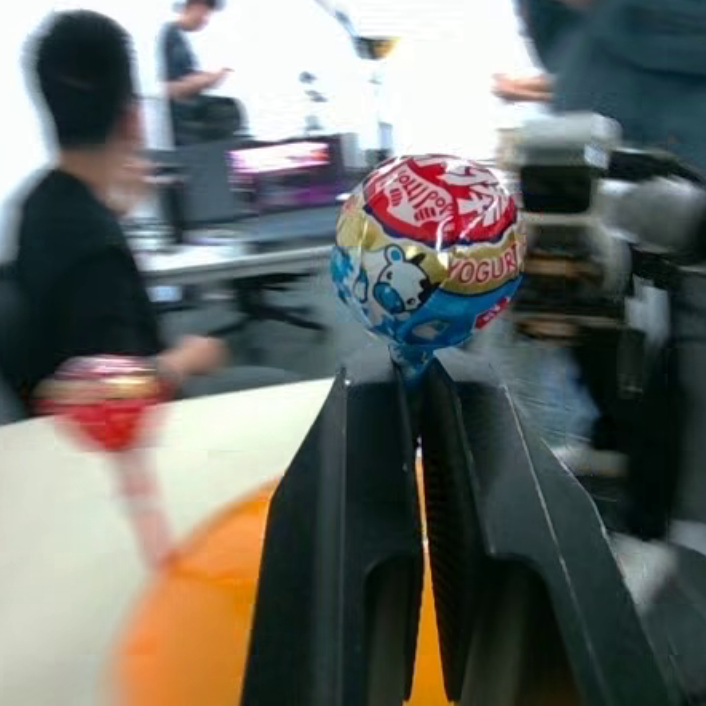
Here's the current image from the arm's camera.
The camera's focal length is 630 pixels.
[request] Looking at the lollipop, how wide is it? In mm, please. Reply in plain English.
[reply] Roughly 26 mm.
